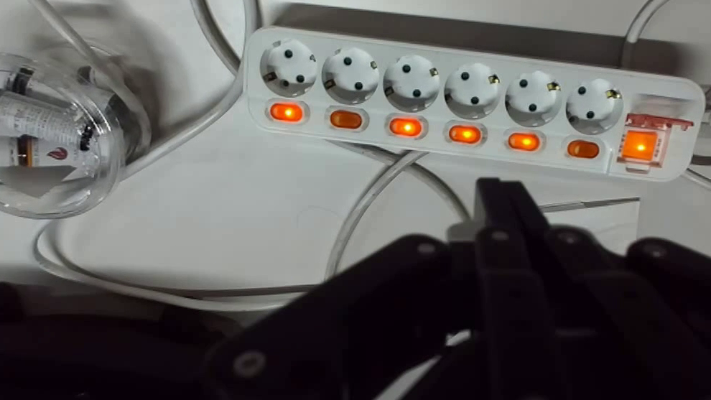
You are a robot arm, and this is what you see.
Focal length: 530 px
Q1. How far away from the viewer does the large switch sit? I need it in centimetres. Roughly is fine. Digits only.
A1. 37

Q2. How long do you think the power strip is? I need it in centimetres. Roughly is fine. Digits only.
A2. 31

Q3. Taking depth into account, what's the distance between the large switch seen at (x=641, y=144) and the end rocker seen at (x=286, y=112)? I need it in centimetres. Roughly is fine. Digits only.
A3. 25

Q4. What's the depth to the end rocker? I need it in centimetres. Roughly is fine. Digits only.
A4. 37

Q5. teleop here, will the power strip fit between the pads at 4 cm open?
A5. No

